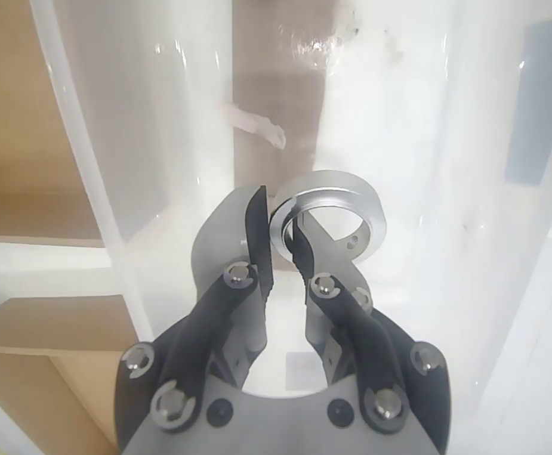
checking depth order, point 451,245 or point 283,108 nearer the camera?
A. point 451,245
B. point 283,108
Answer: B. point 283,108
Judging by depth only, is point 466,208 nearer to the viewer than point 132,226?
A. No
B. Yes
Answer: A. No
I need the depth offset of point 313,44 relative to point 340,251, please.
A. 0.060 metres
B. 0.305 metres
C. 0.177 metres
D. 0.103 metres
Answer: A. 0.060 metres
How far is point 369,158 to point 313,44?
A. 0.144 metres
B. 0.082 metres
C. 0.047 metres
Answer: B. 0.082 metres
Compute the depth of point 369,158 in camera coordinates.
A. 0.349 metres
B. 0.111 metres
C. 0.197 metres
D. 0.617 metres
Answer: C. 0.197 metres
